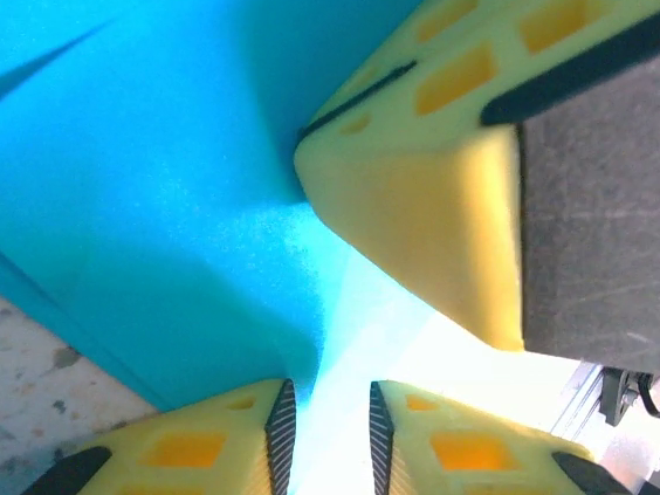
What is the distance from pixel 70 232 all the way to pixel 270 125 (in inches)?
1.29

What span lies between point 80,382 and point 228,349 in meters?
0.02

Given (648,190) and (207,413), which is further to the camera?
(207,413)

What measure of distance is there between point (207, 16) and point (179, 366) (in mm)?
53

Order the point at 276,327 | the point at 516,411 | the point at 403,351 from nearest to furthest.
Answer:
the point at 276,327, the point at 403,351, the point at 516,411

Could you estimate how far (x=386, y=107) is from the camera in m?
0.06

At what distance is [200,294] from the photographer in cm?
7.3

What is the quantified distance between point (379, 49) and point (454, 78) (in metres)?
0.03

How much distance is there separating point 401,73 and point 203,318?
4.9 centimetres

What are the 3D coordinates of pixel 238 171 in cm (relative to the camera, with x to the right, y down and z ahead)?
(-1.4, -1.2, 7.0)

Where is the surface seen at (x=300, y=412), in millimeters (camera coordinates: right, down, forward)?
(-6, 36, 99)

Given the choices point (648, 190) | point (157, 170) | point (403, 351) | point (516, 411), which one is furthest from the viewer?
point (516, 411)

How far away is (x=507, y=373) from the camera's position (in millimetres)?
174

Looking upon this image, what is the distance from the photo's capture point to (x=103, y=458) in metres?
0.06

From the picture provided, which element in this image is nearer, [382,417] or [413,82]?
[413,82]

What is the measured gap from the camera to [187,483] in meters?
0.06

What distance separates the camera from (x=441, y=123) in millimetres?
46

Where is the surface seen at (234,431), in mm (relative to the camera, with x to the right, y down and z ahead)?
(-14, 27, 68)

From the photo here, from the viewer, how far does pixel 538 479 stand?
0.188ft

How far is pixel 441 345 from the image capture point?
13.2 cm

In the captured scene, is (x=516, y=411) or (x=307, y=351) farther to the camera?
(x=516, y=411)

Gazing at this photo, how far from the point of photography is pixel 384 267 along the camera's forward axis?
0.229 feet

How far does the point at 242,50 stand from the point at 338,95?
0.02 meters
